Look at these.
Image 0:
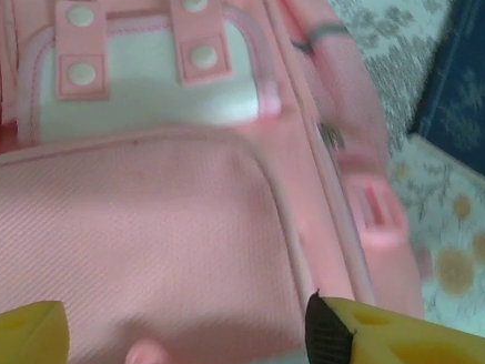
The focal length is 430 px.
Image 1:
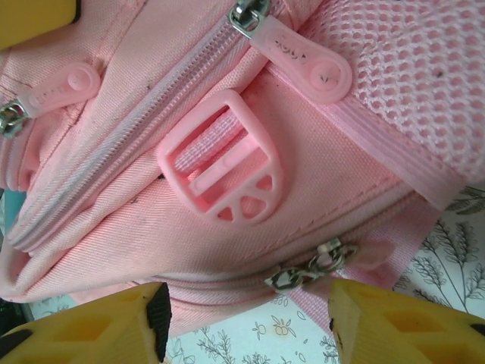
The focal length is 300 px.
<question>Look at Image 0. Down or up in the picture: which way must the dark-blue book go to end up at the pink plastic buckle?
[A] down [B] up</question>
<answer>B</answer>
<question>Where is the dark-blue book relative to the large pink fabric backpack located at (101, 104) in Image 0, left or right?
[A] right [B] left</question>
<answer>A</answer>
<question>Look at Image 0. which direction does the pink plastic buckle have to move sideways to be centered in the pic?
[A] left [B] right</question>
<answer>B</answer>
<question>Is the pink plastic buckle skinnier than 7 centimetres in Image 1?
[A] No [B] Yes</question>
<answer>B</answer>
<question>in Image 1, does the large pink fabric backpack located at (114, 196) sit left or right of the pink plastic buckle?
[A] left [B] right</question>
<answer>A</answer>
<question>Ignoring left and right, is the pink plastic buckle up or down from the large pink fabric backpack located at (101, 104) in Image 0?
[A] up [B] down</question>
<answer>A</answer>
